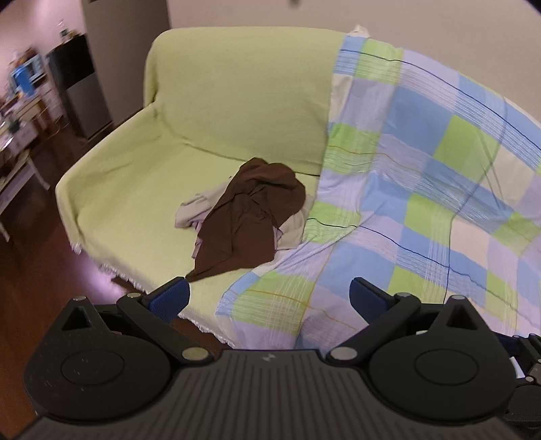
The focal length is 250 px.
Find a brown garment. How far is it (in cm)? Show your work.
Location: (263, 194)
Endpoints: (220, 273), (280, 163)
Span in pixels = sqrt((280 - 220)^2 + (273 - 163)^2) = 125 px
Physical span: about 31.8 cm
Depth = focal length * physical span / span in pixels = 250 * 31.8 / 125 = 63.6 cm
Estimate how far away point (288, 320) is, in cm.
48.5
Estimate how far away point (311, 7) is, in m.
0.608
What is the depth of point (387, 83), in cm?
49.9
